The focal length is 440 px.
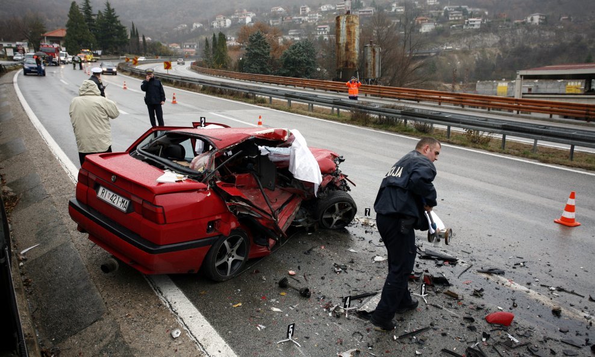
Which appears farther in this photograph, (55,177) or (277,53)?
(277,53)

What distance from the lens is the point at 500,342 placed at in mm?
3555

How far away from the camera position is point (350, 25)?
35.9 meters

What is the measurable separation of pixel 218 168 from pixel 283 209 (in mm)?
1043

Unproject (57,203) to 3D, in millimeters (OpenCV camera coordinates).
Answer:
(-3496, 360, 6375)

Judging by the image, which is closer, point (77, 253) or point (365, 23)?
point (77, 253)

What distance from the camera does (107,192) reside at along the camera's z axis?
422cm

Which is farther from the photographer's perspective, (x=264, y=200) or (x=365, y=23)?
(x=365, y=23)

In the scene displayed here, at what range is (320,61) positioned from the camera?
60.8m

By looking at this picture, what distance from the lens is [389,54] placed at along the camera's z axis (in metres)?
56.0

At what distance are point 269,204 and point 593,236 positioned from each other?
4494 millimetres

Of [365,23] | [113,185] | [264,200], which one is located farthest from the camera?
[365,23]

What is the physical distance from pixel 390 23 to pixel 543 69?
108ft

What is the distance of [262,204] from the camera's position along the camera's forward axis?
15.8ft

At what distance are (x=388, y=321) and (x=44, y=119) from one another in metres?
14.3

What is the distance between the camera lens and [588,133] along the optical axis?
1051 cm

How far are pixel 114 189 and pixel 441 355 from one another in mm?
3201

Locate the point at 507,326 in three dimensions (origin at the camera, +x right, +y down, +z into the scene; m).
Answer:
(1.81, 1.28, 3.78)

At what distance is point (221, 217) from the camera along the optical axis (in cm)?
416

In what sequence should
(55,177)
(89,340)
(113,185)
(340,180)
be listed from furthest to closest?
(55,177) > (340,180) > (113,185) > (89,340)

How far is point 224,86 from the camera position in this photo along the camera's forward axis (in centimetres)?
2539

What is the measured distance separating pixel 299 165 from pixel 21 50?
90.2m

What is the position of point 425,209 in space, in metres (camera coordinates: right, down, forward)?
(1.08, 0.26, 3.70)
